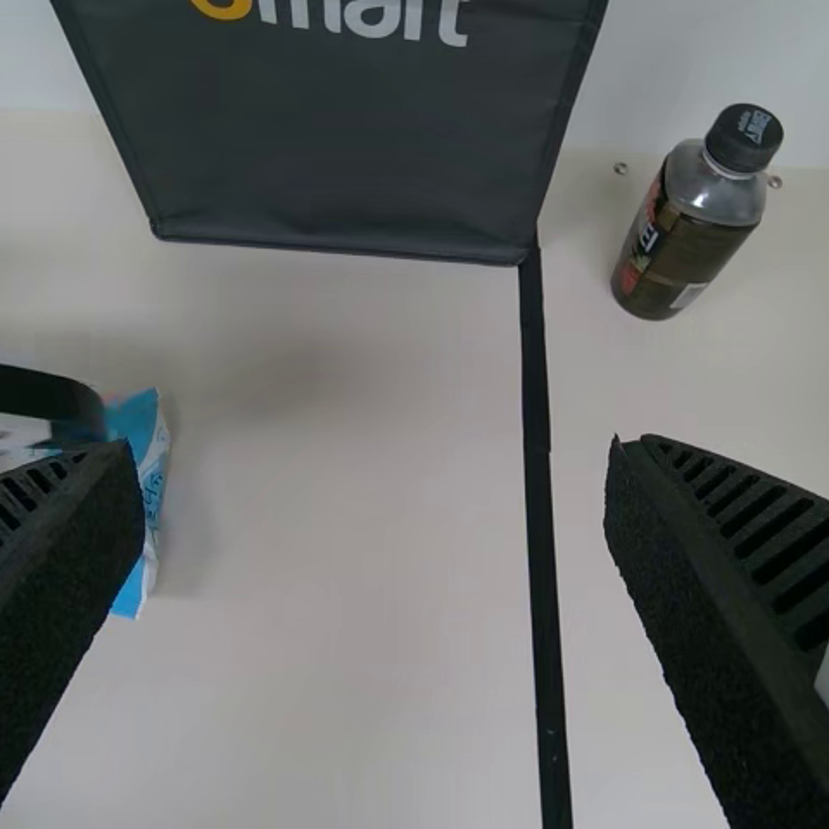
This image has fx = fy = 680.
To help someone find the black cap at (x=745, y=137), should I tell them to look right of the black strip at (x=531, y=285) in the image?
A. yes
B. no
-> A
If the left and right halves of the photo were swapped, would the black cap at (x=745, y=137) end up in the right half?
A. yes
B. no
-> B
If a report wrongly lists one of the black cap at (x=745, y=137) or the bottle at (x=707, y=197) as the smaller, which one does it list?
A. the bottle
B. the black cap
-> A
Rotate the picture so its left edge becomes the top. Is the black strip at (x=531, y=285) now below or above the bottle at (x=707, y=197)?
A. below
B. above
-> B
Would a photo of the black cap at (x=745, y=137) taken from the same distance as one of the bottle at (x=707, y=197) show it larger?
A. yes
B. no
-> B
